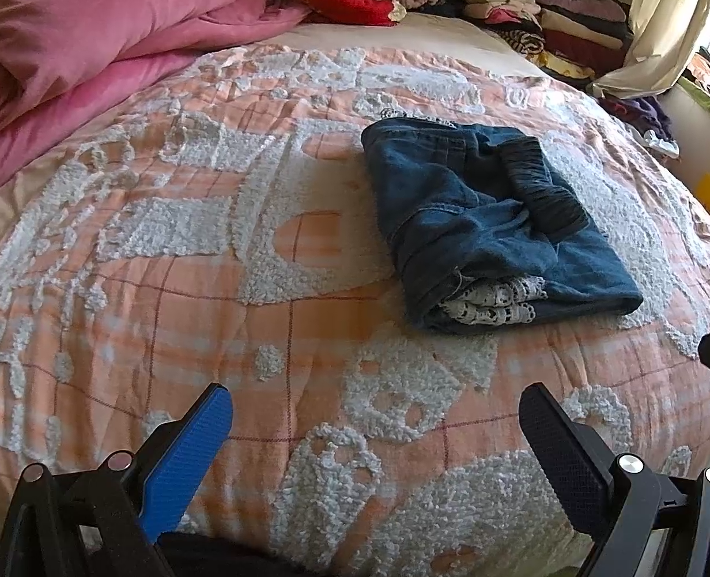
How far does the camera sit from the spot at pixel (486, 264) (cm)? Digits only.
15.8
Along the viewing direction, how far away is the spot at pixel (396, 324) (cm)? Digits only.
19.5
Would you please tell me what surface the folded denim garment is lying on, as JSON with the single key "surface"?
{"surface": "bed"}
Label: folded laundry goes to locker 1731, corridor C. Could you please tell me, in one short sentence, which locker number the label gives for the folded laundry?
The label gives locker number 1731.
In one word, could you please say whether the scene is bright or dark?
Bright
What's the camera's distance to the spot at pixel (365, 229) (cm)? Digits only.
23.8
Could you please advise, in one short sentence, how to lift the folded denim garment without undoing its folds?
Please grip all of its folded layers together and lift it slowly, keeping it level.
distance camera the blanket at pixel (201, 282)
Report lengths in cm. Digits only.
19.9
